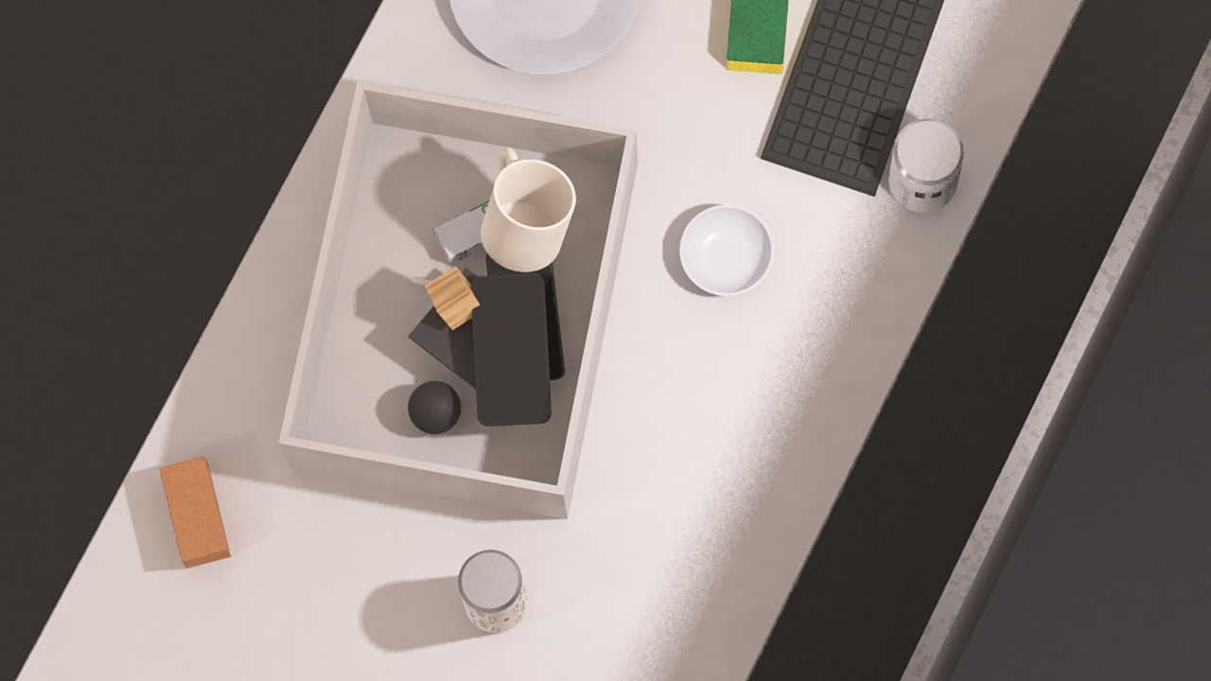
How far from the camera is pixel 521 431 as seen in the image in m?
4.058

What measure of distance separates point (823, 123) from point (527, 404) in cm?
45.8

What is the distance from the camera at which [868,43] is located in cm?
414.2

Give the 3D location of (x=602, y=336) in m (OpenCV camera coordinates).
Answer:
(-0.004, -0.005, 4.060)

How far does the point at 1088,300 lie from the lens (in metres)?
3.511

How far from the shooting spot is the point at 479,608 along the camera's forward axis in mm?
3892

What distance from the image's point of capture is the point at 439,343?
13.221 feet

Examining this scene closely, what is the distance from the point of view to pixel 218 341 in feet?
13.431

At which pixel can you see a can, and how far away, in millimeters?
[925,165], 4009 millimeters

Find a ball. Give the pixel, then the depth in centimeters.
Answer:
(434, 407), 400.9 centimeters

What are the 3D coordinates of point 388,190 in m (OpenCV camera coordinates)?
(-0.235, -0.162, 4.128)

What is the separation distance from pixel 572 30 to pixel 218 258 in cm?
97.3

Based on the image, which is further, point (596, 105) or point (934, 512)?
point (934, 512)

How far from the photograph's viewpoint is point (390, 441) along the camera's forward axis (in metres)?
4.059

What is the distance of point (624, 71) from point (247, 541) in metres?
0.656

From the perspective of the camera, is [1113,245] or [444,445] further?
[444,445]

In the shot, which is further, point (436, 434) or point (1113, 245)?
point (436, 434)

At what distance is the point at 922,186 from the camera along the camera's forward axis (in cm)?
401.4

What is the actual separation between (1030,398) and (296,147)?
101.5 centimetres
